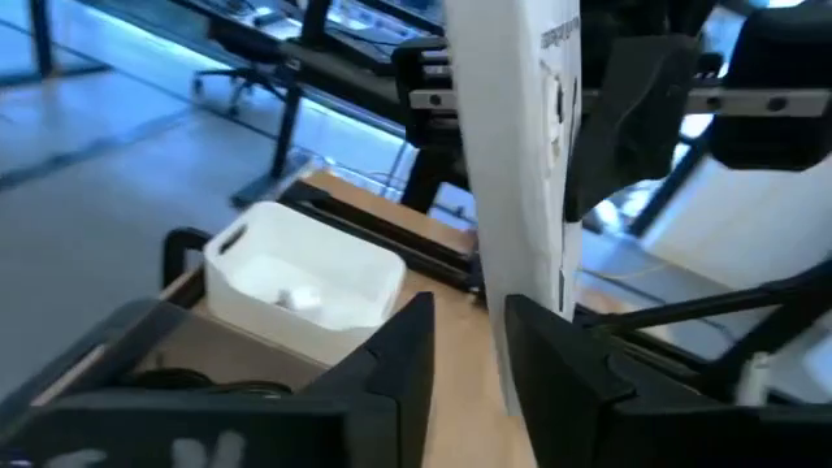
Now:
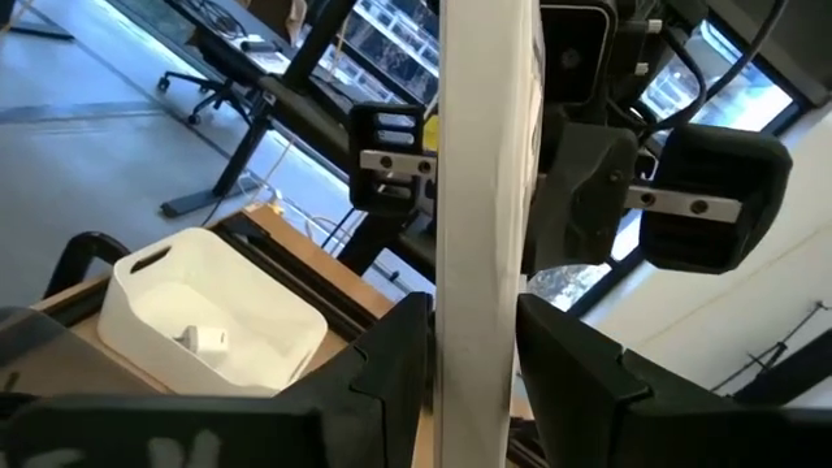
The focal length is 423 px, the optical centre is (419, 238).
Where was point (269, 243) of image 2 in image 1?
[332, 203]
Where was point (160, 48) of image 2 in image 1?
[184, 52]
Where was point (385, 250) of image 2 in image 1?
[443, 184]
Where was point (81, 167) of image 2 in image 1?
[154, 181]
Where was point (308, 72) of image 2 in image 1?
[322, 26]
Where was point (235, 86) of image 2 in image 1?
[260, 66]
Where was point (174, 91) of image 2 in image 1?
[209, 89]
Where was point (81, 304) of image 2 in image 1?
[192, 288]
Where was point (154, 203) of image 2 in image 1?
[223, 197]
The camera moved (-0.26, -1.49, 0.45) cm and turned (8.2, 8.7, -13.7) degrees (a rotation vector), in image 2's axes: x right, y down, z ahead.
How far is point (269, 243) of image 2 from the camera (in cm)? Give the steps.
Match in image 1: (332, 203)
Lens distortion: small
With the camera's turn undone = (332, 203) rotated by (-8.2, -8.7, 13.7) degrees = (268, 235)
Shift in y = 235 − 243 = -8 px, too small to triangulate
Estimated depth ≈ 66.5 cm
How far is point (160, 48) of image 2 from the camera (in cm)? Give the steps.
Match in image 1: (184, 52)
Lens distortion: small
With the camera's turn undone = (184, 52) rotated by (-8.2, -8.7, 13.7) degrees = (158, 48)
Shift in x = 158 − 160 = -2 px, too small to triangulate
Estimated depth ≈ 320.2 cm
